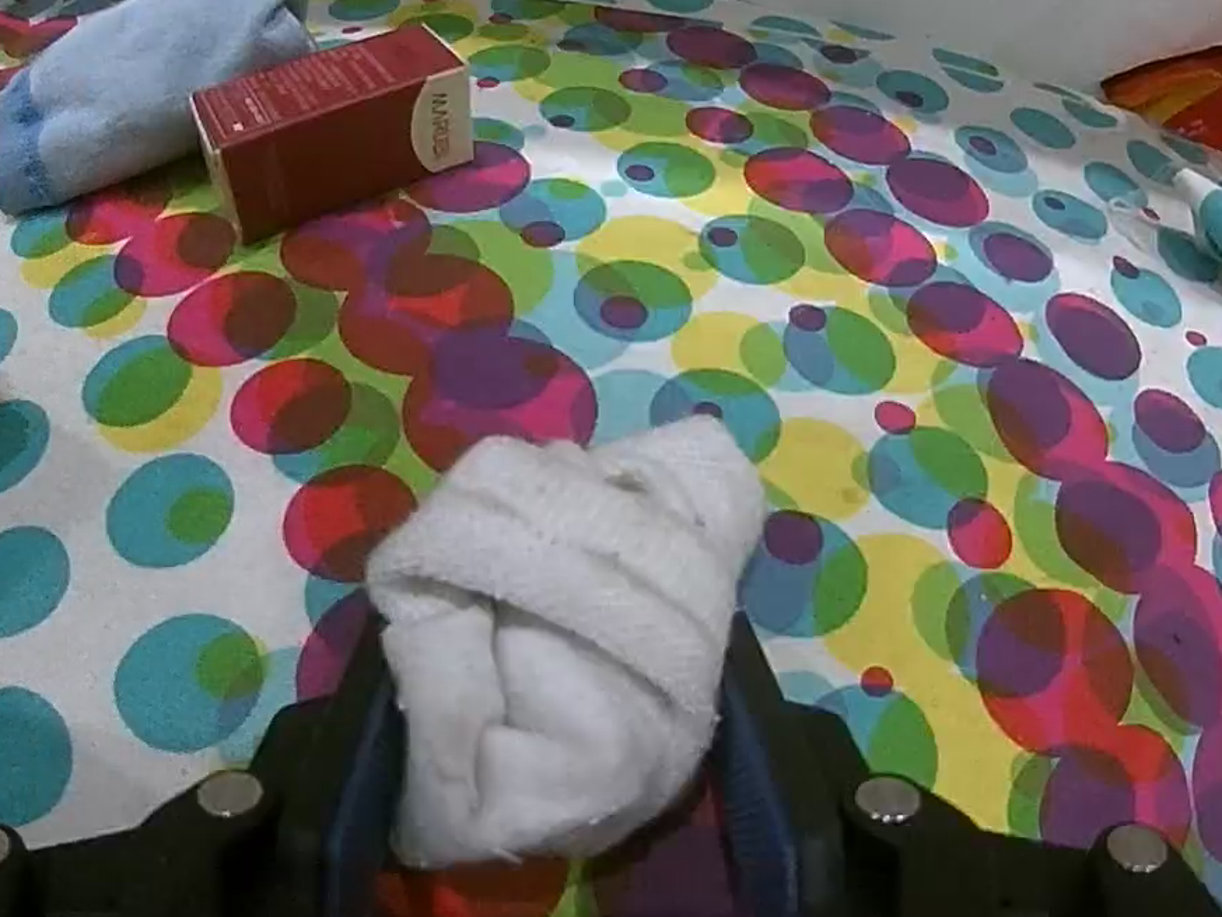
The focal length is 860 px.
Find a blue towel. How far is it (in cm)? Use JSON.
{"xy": [95, 109], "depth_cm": 18.8}
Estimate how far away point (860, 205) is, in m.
0.206
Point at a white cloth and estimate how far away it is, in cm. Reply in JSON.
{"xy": [555, 597], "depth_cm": 9.8}
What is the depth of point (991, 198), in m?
0.212
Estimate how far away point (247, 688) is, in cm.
12.3
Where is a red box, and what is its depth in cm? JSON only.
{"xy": [329, 129], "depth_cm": 18.0}
